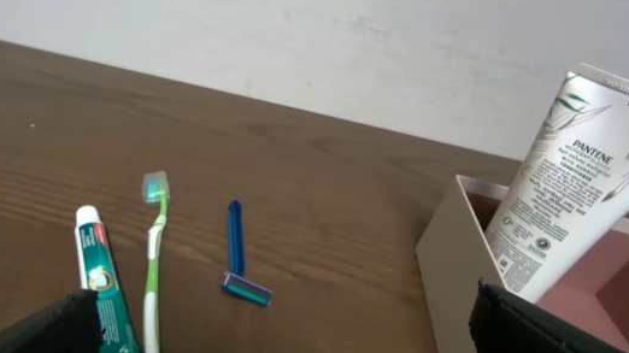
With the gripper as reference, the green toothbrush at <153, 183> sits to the left.
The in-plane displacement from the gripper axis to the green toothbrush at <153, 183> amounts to 11.9cm to the left and 10.2cm down.
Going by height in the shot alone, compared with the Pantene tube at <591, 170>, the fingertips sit lower.
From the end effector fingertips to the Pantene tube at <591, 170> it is 23.1cm.
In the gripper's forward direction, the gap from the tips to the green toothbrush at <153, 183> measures 25.5cm.
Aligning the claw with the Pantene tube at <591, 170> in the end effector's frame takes 18.4cm to the right and 2.9cm down.
